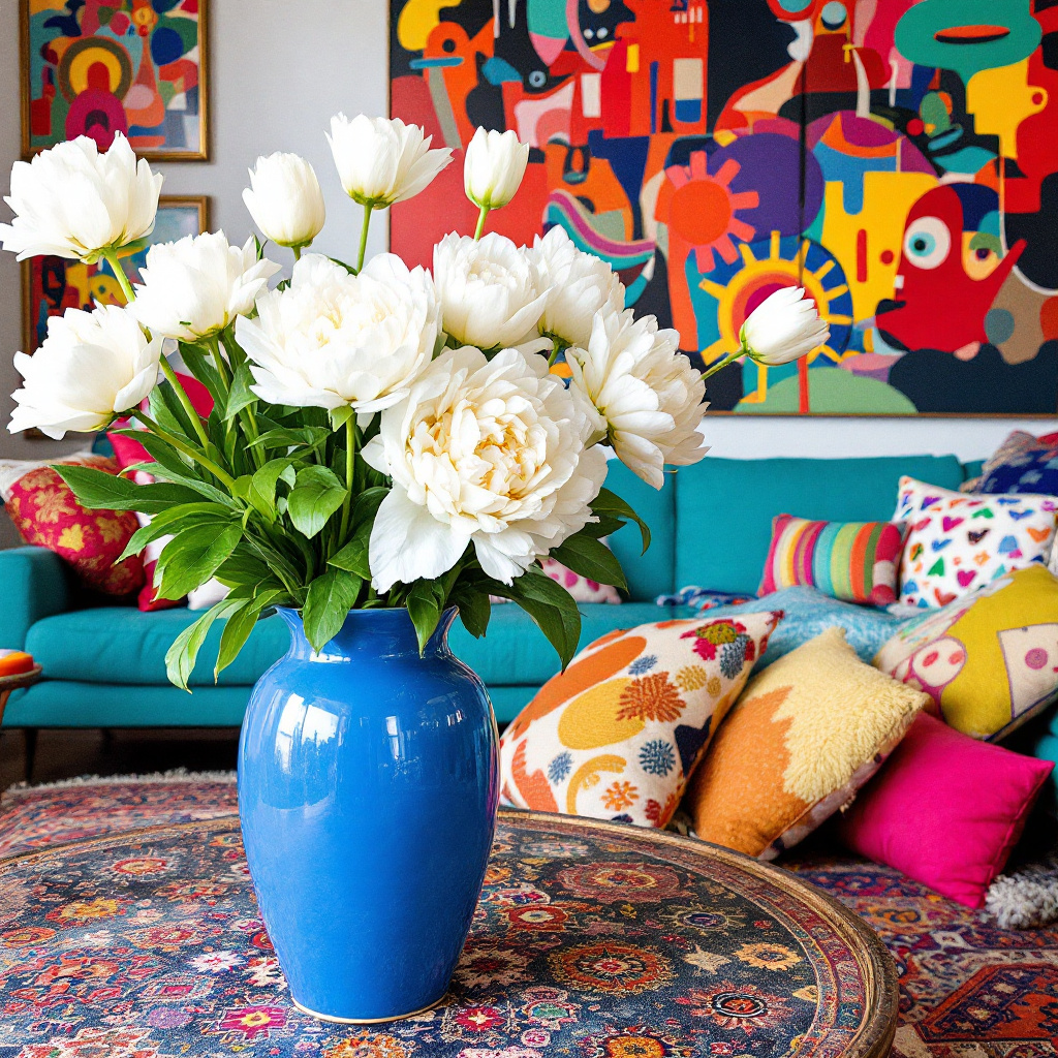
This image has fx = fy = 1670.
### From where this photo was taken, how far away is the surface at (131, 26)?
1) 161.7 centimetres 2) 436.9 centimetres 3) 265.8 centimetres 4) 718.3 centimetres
2)

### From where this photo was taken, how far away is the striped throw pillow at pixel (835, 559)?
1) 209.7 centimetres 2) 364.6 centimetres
2)

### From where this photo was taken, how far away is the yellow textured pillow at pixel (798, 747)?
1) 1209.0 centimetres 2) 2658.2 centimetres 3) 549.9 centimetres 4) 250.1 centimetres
4)

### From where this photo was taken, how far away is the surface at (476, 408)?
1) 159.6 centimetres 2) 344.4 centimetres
1)

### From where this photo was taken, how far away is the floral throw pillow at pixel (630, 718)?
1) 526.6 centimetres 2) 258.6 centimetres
2)

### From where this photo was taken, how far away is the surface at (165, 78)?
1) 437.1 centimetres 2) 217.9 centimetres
1)

